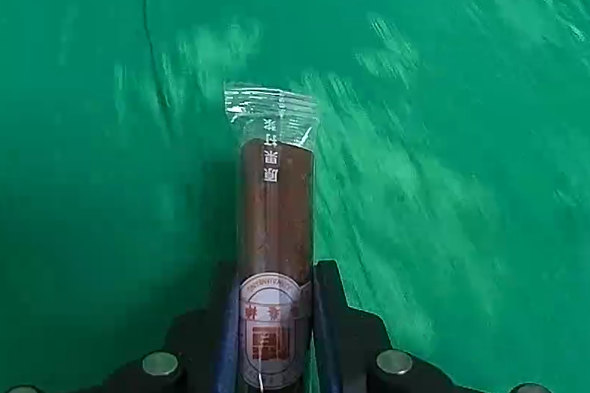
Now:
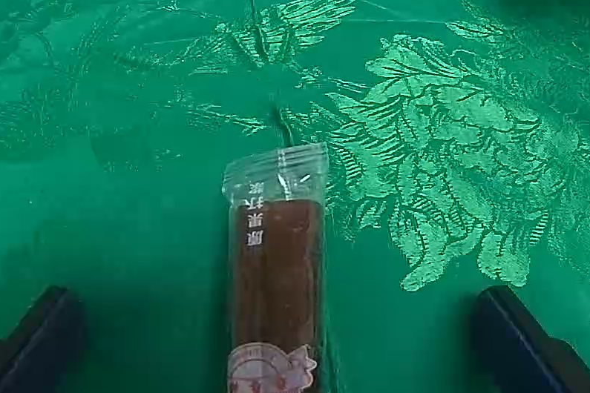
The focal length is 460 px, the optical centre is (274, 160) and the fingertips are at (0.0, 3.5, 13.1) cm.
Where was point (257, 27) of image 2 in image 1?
[157, 74]
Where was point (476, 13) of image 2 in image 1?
[388, 42]
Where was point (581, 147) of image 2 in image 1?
[482, 196]
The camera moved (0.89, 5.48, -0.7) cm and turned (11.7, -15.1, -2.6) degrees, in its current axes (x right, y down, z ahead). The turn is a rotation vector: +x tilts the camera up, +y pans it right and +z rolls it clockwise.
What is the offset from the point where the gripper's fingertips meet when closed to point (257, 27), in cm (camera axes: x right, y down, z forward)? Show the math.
Match in image 1: (157, 74)
Lens distortion: small
Without the rotation = (157, 74) rotated by (-11.7, 15.1, 2.6) degrees = (284, 168)
Shift in y = 168 - 27 = 141 px
Pixels from centre = 168 - 160 = 8 px
Depth = (focal length · move down - pixels from centre · move ahead) / shift = (460 · 5.48 - 8 · (-0.7)) / 141 = (2520.8 - (-5.6)) / 141 = 2526.4 / 141 = 17.9 cm
Right of the camera ≈ -0.7 cm
Down from the camera ≈ -5.4 cm
Offset = (right, down, depth) - fingertips = (-0.7, -5.4, 17.9) - (0.0, 3.5, 13.1) = (-0.7, -8.9, 4.8) cm
Between the fingers? no
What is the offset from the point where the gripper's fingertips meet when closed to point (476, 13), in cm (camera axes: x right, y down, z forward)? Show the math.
Match in image 1: (388, 42)
Lens distortion: too large to triangulate
Depth ≈ 18.5 cm
Right of the camera ≈ 9.0 cm
Down from the camera ≈ -6.6 cm
Offset = (right, down, depth) - fingertips = (9.0, -6.6, 18.5) - (0.0, 3.5, 13.1) = (9.0, -10.1, 5.4) cm
Between the fingers? no
